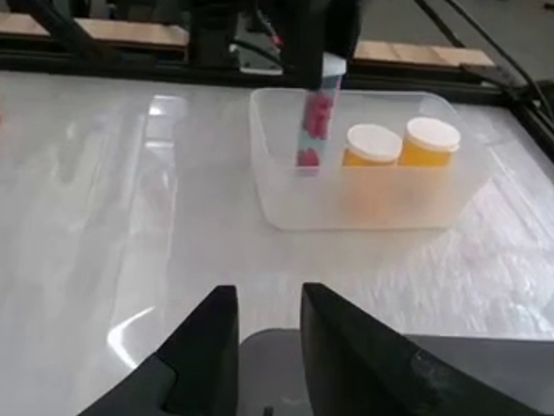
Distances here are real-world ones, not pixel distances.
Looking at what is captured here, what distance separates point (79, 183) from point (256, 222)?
0.511ft

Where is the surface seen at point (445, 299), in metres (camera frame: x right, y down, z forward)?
(0.119, 0.066, 0.391)

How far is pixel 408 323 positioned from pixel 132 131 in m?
0.313

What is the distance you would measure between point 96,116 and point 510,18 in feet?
12.148

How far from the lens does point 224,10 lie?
583 mm

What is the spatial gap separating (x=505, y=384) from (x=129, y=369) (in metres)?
0.206

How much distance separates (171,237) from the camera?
405 mm

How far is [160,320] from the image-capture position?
0.341m

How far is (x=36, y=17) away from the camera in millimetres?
560

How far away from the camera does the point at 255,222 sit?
431 mm

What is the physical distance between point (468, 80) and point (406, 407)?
67.7cm

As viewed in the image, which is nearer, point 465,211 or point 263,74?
point 465,211

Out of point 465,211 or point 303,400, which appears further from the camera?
point 465,211

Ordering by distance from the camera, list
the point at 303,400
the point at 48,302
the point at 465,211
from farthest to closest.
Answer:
the point at 465,211 → the point at 48,302 → the point at 303,400

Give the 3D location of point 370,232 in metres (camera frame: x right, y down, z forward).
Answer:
(0.074, 0.020, 0.439)

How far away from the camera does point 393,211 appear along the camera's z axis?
1.424 ft

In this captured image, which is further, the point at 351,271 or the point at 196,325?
the point at 351,271

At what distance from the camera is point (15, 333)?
317 millimetres

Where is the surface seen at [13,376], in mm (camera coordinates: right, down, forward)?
(-153, 98, 293)

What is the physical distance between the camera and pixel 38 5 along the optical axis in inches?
21.75

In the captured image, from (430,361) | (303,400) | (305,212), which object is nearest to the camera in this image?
(430,361)

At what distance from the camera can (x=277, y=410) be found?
279 millimetres

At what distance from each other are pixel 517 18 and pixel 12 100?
3.767m
